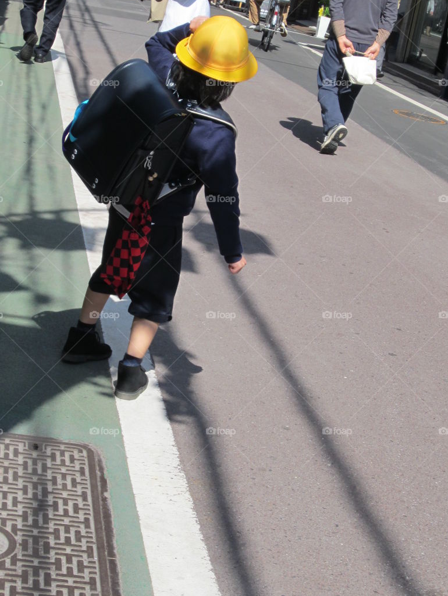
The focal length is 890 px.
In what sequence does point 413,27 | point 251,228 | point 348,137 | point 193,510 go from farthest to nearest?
point 413,27, point 348,137, point 251,228, point 193,510

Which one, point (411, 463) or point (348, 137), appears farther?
point (348, 137)

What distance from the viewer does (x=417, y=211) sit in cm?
820

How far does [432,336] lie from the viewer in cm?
550

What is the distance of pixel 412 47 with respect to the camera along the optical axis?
23.0m

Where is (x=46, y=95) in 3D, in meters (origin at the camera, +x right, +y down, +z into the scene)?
(-1.85, -2.11, 9.25)

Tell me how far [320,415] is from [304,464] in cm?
48

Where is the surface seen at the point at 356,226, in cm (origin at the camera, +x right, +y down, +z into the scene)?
(109, -59, 736)

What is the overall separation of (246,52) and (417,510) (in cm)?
200

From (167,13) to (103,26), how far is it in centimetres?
852

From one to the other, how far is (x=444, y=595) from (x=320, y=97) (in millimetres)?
7202

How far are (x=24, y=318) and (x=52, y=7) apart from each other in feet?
22.9

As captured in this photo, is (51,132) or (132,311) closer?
(132,311)

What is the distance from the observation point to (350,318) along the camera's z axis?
18.1 ft

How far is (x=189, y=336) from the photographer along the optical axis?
16.1ft

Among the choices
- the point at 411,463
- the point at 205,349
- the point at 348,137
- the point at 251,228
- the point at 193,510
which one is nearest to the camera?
the point at 193,510

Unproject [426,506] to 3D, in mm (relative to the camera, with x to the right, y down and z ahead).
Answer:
(841, 865, 3736)

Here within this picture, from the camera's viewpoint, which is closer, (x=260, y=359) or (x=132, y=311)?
(x=132, y=311)

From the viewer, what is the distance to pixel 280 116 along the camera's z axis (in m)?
11.2

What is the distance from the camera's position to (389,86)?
678 inches

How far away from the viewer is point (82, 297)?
4.99 metres

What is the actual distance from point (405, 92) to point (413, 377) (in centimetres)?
1295

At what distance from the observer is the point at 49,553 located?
297 centimetres
